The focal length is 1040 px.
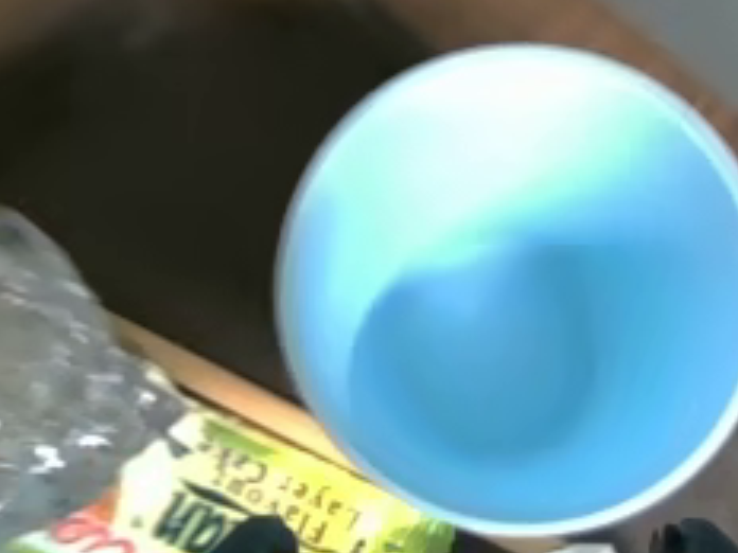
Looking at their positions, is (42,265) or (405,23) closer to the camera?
(42,265)

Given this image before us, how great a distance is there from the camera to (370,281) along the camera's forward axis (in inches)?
7.96

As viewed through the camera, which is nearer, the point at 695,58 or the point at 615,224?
the point at 615,224

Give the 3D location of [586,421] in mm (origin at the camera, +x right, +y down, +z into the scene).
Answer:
(41, 27, 192)

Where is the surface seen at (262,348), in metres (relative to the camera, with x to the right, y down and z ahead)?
(-0.024, 0.016, 0.244)

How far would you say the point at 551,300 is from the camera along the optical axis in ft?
0.685

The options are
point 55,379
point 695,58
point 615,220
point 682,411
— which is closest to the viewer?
point 682,411

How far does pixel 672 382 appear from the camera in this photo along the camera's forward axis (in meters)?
0.173

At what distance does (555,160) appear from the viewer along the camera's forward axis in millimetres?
188

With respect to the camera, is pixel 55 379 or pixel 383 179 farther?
pixel 55 379

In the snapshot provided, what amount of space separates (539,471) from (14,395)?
11.1 cm

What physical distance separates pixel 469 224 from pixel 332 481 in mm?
65

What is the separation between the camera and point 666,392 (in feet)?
0.566

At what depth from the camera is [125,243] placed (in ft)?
0.828

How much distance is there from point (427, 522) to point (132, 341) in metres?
0.076

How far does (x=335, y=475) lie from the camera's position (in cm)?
22.9

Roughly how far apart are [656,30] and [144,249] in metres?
0.136

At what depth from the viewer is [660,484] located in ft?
0.497

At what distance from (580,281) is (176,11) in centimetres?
12.9

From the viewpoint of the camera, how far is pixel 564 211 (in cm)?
19.8

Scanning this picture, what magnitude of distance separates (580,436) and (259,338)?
0.087 meters

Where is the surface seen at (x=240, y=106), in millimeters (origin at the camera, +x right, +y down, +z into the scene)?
(-31, -42, 259)

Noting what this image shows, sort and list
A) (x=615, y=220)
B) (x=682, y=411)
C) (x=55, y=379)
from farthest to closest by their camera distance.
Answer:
(x=55, y=379) → (x=615, y=220) → (x=682, y=411)
